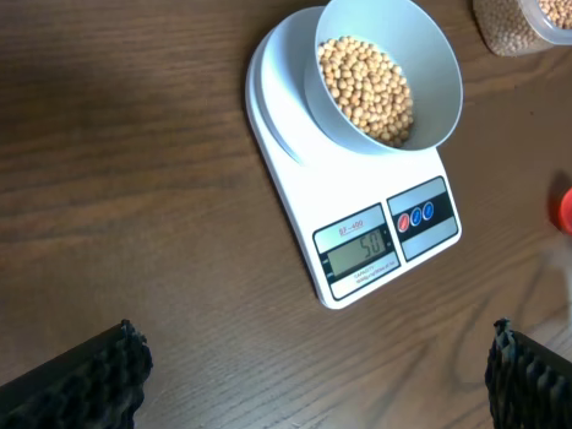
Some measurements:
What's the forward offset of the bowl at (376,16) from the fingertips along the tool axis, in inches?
Approx. 10.3 inches.
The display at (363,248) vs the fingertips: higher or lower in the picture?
In the picture, the display at (363,248) appears higher than the fingertips.
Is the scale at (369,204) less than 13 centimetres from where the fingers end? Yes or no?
No.
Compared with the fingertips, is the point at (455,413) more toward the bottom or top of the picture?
The point at (455,413) is closer to the bottom edge than the fingertips.
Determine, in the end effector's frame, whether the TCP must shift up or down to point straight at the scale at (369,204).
In the gripper frame, the vertical direction toward the scale at (369,204) is down.
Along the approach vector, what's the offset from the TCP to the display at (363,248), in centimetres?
19.6 centimetres.
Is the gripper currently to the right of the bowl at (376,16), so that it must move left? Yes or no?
No.
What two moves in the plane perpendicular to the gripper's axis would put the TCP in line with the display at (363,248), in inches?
Go 1.3 inches to the right and 3.6 inches down.
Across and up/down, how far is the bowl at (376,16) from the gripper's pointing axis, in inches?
Aligning the claw with the bowl at (376,16) in gripper coordinates takes 1.6 inches to the right and 2.8 inches up.
